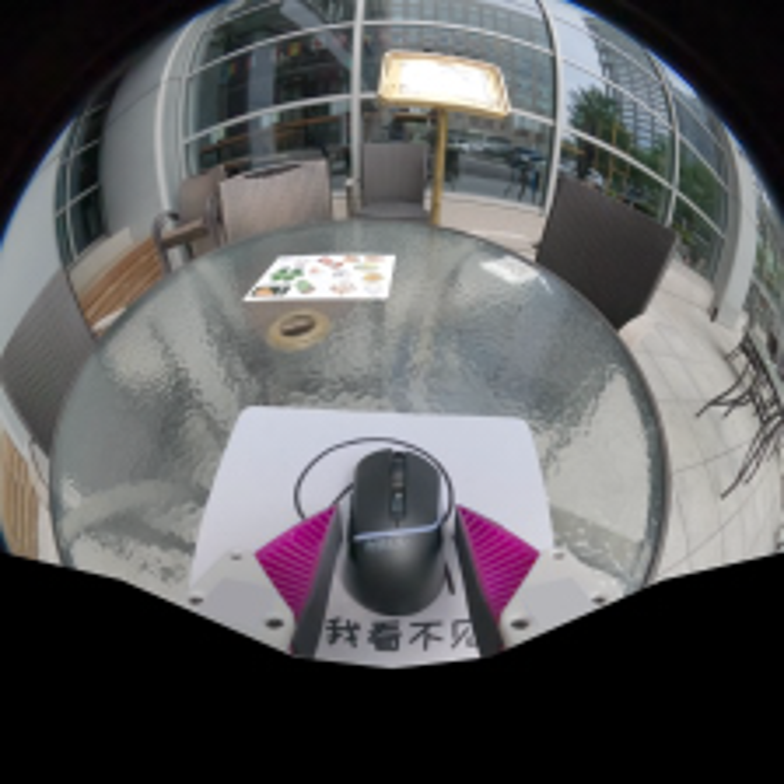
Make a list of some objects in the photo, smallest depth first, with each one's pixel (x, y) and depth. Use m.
- sticker sheet: [292, 278]; 0.442 m
- black metal chair: [614, 253]; 0.746 m
- black metal chair: [285, 194]; 1.045 m
- black metal chair: [393, 176]; 1.935 m
- black metal chair: [194, 215]; 2.025 m
- black metal chair: [519, 173]; 2.114 m

